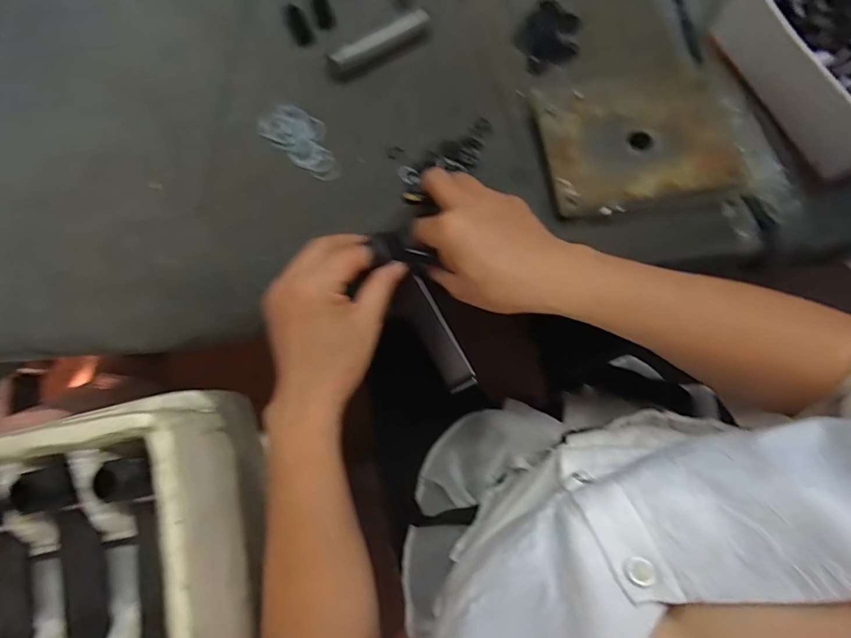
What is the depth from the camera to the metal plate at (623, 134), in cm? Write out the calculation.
Edge pixels: (543, 157), (729, 120)
Physical size across the view: about 15.9 cm
Size in the image = sqrt((729 - 543)^2 + (157 - 120)^2) = 190 px
Focal length: about 470 px
Depth = focal length * physical size / size in the image = 470 * 15.9 / 190 = 39.3 cm
